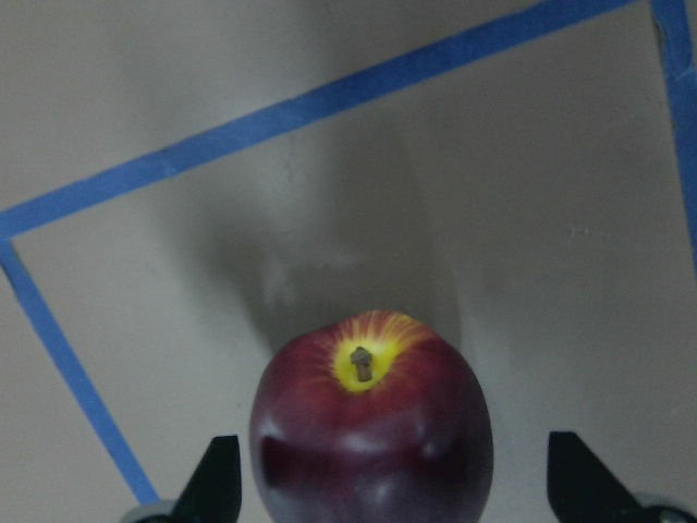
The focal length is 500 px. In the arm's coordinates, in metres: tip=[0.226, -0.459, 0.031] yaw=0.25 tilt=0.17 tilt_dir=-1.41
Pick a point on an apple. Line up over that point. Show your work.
Apple: at (371, 427)
Going straight down, the gripper lands at: (390, 444)
Gap right in the image ≈ -0.006 m
Gap up in the image ≈ 0.017 m
Image right, in the arm's axes = (cos(yaw), sin(yaw)) = (cos(0.25), sin(0.25)) = (0.969, 0.247)
Image up, in the arm's axes = (-sin(yaw), cos(yaw)) = (-0.247, 0.969)
Move = gap right × image right + gap up × image up = -0.006 × (0.969, 0.247) + 0.017 × (-0.247, 0.969) = (-0.010, 0.015) m
Target = tip + move = (0.226, -0.459) + (-0.010, 0.015) = (0.216, -0.444) m
Distance to move = √((-0.010)² + 0.015²) = 0.018 m
Lined up before the move (within 0.02 m)? 0.018 < 0.02, so yes
